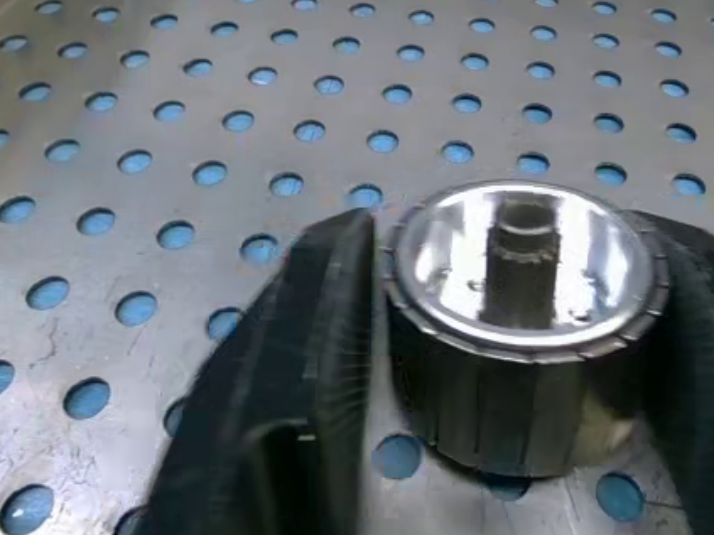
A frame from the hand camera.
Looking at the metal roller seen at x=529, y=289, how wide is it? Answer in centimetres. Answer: 3.1
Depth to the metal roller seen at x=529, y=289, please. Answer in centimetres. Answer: 8.5
